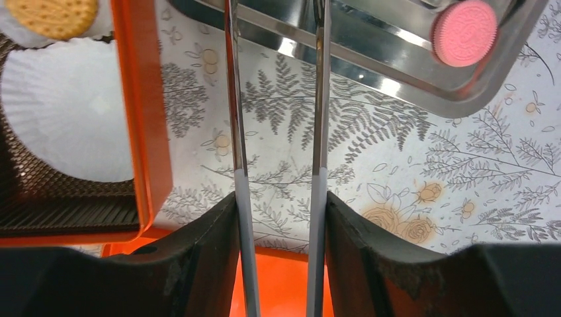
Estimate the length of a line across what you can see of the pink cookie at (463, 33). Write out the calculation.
Physical size ≈ 4.6 cm
Opposite edges: (434, 33), (495, 33)
Apparent size = 495 − 434 = 61 px
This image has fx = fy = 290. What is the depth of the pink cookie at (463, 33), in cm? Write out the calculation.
Depth = focal length × physical size / apparent size = 290 × 4.6 / 61 = 21.9 cm
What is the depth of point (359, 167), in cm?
23.5
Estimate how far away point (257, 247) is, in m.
0.246
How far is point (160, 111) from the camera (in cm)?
19.3
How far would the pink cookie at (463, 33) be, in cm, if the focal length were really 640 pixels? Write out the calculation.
Depth = focal length × physical size / apparent size = 640 × 4.6 / 61 = 48.3 cm
